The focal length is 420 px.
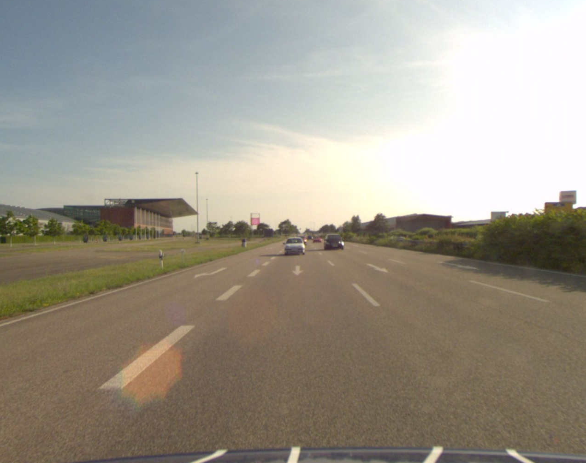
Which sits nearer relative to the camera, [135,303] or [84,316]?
[84,316]

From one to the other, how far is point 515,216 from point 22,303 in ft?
68.2

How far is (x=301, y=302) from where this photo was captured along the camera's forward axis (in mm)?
10216

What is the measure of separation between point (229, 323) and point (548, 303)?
6.90m

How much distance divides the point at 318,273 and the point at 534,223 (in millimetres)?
9118

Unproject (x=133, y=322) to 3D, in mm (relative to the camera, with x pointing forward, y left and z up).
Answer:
(8639, 3276, -1867)

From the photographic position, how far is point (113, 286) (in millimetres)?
14225

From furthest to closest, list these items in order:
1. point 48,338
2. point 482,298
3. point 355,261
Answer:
point 355,261 → point 482,298 → point 48,338

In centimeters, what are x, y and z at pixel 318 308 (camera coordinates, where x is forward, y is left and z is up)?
(944, -57, -173)

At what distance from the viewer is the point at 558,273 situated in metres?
15.0

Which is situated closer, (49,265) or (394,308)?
(394,308)

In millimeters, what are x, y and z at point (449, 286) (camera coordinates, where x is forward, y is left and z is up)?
(12467, -4666, -1639)

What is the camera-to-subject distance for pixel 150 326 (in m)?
8.12

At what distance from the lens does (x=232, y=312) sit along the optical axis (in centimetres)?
927

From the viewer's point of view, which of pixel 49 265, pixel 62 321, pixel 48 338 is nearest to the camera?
pixel 48 338

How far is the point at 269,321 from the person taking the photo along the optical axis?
822 cm

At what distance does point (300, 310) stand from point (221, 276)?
9.05m

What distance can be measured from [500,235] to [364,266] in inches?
269

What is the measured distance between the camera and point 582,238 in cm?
1457

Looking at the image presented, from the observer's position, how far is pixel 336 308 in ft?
30.6

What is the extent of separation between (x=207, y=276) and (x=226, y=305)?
7752 mm

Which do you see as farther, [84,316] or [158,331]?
[84,316]

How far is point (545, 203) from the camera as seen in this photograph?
35995 mm
